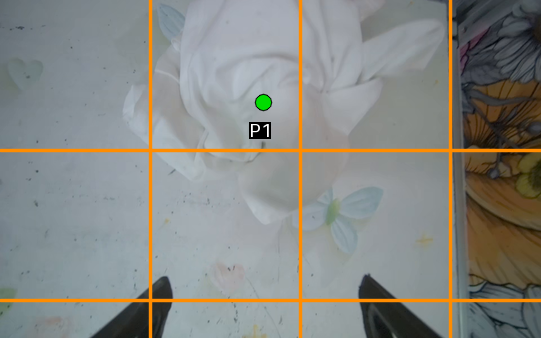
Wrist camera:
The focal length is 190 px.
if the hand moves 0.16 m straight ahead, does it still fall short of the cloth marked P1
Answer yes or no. No
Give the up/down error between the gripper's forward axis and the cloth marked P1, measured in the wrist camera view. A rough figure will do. Up by 0.07 m
